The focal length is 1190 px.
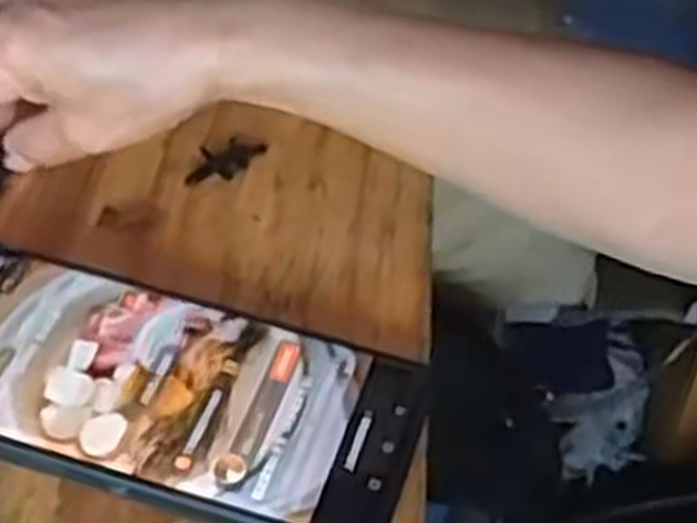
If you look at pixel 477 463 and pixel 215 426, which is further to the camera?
pixel 477 463

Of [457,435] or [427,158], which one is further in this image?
[457,435]

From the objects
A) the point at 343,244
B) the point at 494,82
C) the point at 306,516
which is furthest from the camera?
the point at 343,244

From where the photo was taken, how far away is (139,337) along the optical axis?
0.398 meters

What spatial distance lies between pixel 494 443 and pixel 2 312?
0.274 meters

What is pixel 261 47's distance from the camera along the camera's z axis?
40.7 cm

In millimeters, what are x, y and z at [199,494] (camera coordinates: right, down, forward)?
(-44, 70, 358)

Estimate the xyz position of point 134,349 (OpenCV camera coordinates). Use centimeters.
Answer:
(-7.0, 2.9, 39.5)

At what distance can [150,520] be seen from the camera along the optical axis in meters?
0.361

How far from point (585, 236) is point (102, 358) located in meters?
0.174

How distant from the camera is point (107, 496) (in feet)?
1.195

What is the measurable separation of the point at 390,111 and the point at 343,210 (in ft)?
0.214

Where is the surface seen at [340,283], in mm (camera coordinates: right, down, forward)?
(-3, 8, 441)

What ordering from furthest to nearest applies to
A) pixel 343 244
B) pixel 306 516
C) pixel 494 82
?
pixel 343 244
pixel 494 82
pixel 306 516

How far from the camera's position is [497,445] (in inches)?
23.09

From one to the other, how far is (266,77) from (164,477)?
0.466 feet

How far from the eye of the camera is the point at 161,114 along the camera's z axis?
425mm

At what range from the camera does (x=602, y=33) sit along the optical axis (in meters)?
0.888

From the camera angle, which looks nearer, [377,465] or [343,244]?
[377,465]

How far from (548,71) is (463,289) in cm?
33.0

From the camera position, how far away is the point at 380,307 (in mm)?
436

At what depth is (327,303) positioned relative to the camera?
43.6 cm
